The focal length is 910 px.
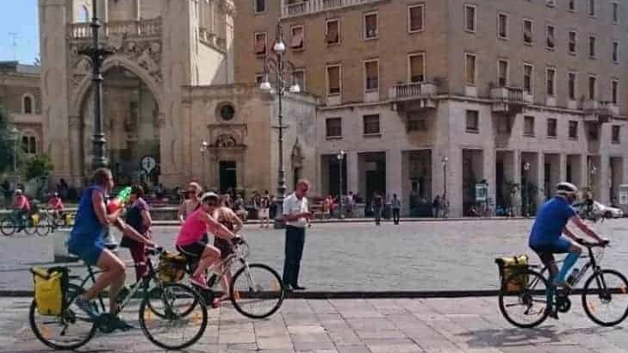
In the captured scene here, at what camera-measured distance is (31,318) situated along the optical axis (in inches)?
331

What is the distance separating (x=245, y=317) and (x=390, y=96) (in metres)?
41.5

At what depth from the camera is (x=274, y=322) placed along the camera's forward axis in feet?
33.7

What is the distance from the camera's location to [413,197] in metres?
52.3

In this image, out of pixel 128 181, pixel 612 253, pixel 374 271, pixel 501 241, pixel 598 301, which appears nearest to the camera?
pixel 598 301

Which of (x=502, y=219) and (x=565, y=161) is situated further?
(x=565, y=161)

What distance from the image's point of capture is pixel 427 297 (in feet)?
41.2

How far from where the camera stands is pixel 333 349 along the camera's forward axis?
8.59m

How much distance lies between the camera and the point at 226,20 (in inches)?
2399

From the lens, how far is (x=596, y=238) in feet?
31.0

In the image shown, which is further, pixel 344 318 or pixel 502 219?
pixel 502 219

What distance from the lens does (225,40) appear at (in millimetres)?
60207

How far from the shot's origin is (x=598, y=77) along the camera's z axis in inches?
2360

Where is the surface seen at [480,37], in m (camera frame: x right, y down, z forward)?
(9.36, -7.79, 51.47)

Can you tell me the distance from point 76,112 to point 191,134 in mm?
7892

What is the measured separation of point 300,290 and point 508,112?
41.6m

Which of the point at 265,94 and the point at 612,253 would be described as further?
the point at 265,94

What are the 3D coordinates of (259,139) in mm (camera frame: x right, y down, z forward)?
(-2895, -1937, 48949)

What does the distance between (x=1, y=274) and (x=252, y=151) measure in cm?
3413

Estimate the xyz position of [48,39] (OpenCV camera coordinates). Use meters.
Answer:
(-15.30, -7.88, 53.42)

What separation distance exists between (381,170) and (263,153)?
27.7 ft

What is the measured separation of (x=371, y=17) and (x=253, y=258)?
35.8 meters

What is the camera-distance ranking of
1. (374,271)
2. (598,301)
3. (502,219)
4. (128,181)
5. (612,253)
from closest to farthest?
(598,301) → (374,271) → (612,253) → (502,219) → (128,181)
